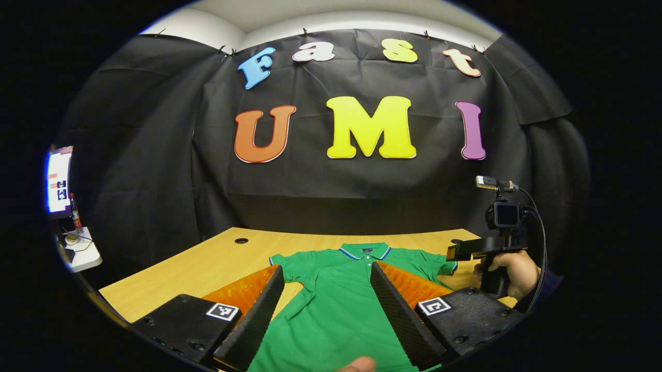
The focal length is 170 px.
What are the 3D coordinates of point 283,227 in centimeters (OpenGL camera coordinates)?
(-20.1, -19.2, -67.2)

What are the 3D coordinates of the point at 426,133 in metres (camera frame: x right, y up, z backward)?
(0.414, 0.270, -0.590)

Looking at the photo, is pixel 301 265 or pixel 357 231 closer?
pixel 301 265

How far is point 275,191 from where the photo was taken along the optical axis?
0.65m

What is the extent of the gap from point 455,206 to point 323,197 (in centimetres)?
60.7

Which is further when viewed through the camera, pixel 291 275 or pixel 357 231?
pixel 357 231

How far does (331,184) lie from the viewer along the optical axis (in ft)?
2.10

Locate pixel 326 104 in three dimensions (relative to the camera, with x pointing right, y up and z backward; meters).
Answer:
(-0.015, 0.408, -0.628)

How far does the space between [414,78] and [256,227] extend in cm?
114.2

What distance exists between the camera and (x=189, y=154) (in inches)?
24.75

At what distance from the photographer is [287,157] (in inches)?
25.49

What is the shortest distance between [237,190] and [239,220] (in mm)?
166

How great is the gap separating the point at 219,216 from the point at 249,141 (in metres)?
0.43

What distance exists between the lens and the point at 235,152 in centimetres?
65.7

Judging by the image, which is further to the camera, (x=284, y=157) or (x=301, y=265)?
(x=284, y=157)

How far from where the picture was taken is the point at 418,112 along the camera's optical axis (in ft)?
1.94

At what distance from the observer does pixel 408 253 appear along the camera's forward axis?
1.456ft

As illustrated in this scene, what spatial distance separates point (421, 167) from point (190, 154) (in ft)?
3.68

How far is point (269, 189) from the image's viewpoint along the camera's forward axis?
2.144 ft

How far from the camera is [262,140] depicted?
2.142 ft

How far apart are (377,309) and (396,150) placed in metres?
0.60
